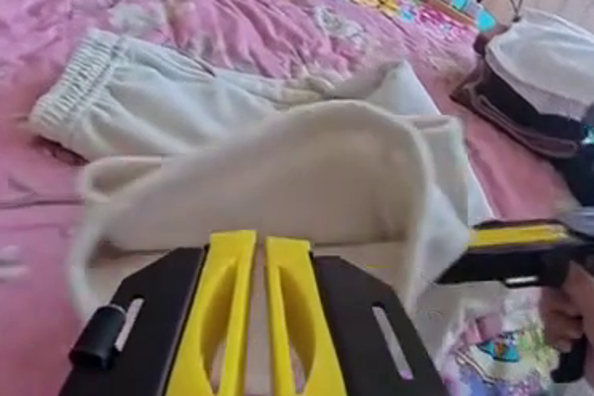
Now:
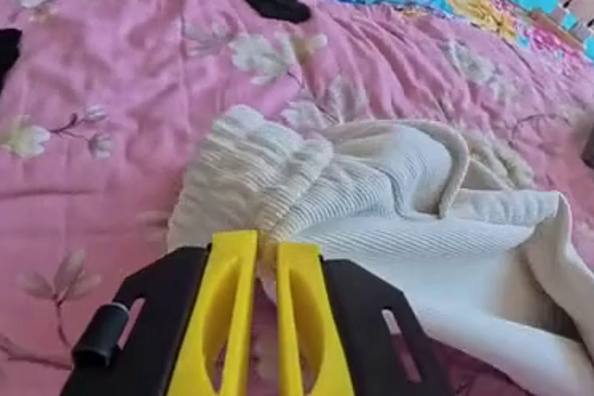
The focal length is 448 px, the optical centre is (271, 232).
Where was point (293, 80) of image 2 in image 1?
[160, 34]
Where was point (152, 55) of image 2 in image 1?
[44, 19]
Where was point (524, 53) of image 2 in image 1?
[403, 23]
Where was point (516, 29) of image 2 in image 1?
[401, 7]
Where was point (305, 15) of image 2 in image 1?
out of view
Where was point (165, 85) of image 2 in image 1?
[51, 37]
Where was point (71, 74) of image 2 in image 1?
out of view
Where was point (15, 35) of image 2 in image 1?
out of view
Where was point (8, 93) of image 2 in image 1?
out of view
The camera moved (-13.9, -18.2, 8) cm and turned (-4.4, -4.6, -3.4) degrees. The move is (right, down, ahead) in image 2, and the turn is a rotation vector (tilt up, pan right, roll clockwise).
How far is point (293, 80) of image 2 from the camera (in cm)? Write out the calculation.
Match in image 1: (160, 34)
Lens distortion: too large to triangulate
Estimated depth ≈ 60.2 cm
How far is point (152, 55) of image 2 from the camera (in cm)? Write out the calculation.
Match in image 1: (44, 19)
Lens distortion: too large to triangulate
Estimated depth ≈ 54.2 cm
